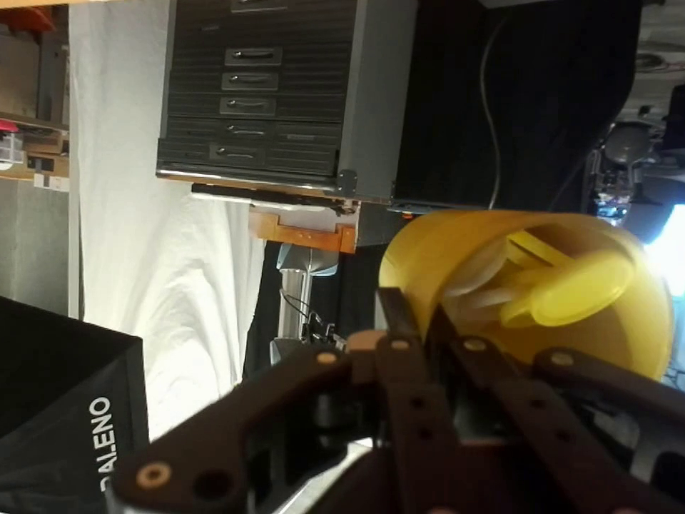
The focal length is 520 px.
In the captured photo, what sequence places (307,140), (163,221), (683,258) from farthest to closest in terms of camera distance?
(683,258) > (163,221) > (307,140)

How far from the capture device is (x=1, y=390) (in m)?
0.84

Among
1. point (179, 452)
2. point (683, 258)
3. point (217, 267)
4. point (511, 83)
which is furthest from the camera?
point (683, 258)

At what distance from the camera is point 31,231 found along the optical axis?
13.338 ft

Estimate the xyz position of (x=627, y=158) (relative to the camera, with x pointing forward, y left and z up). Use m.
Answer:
(3.786, -1.974, 0.682)

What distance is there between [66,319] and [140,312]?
1233 mm

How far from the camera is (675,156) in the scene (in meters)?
3.40

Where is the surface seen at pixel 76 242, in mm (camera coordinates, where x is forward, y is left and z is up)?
(1773, 929, 51)

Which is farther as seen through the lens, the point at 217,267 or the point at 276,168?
the point at 217,267

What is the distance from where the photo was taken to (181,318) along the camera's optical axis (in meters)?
2.32

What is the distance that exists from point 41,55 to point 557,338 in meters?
3.33

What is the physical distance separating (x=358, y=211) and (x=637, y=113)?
291.6 cm

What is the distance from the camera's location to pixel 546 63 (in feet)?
5.21

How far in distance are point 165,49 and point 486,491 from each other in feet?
6.88

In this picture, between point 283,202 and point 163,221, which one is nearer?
point 283,202

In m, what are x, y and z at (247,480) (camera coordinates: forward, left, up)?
(0.089, 0.016, -0.039)

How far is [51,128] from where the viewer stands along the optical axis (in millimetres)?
2268

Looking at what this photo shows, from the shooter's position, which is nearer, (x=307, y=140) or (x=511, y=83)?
(x=307, y=140)

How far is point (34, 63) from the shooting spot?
280.7cm

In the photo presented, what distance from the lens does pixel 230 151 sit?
157.4 cm

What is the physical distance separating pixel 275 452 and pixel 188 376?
247.3 cm

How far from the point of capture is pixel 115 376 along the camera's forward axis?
34.47 inches

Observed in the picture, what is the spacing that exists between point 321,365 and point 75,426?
0.91 metres
